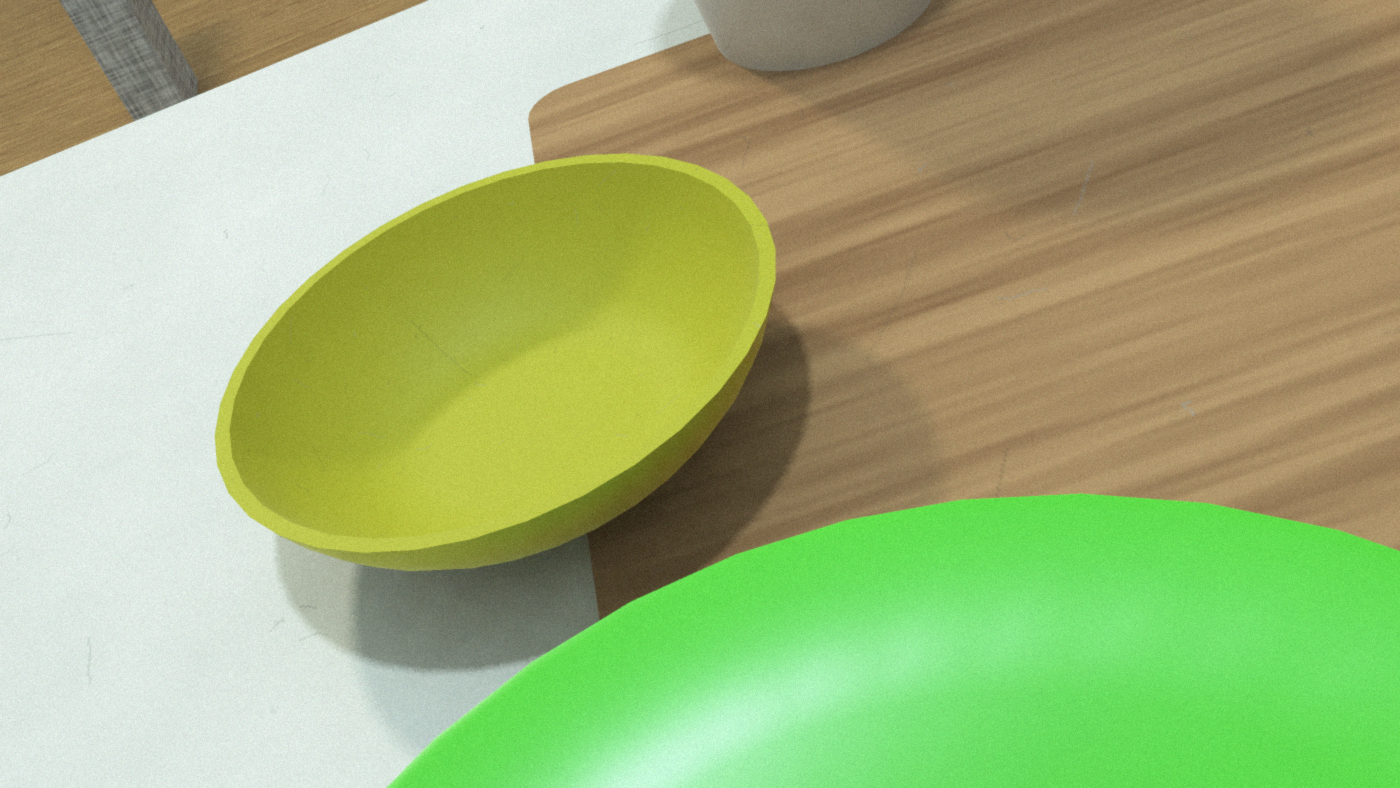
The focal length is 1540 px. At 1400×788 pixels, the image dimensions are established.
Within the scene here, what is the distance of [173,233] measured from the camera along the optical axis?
41.9 centimetres

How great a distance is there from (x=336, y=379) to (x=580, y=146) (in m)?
0.10

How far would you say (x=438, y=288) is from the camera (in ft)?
1.07

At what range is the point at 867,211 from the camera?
1.075ft

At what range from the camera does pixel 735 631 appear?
0.750ft

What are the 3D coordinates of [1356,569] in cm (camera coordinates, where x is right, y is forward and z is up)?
(8.6, 20.1, -2.3)

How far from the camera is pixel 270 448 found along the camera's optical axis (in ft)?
0.95

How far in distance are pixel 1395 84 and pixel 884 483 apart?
138 millimetres

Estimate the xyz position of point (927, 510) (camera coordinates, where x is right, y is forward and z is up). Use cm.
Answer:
(3.4, 23.1, -1.8)

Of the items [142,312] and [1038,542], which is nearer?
[1038,542]

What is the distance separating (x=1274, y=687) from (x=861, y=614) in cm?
5.7

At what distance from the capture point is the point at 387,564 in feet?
0.83

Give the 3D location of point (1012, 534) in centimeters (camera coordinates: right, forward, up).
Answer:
(4.6, 22.4, -2.0)

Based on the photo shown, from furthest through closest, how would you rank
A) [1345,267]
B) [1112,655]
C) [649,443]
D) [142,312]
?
[142,312] > [1345,267] > [649,443] > [1112,655]

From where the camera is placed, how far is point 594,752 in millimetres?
222

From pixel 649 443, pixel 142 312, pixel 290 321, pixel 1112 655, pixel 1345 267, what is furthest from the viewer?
pixel 142 312

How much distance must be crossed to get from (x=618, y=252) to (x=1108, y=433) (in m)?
0.11

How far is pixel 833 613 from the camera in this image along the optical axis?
0.744 feet

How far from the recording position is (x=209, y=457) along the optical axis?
33.5 cm

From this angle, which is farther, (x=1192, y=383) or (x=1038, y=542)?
(x=1192, y=383)

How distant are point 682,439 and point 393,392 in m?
0.09

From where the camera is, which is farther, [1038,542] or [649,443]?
[649,443]

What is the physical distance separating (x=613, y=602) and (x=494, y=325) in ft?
0.28
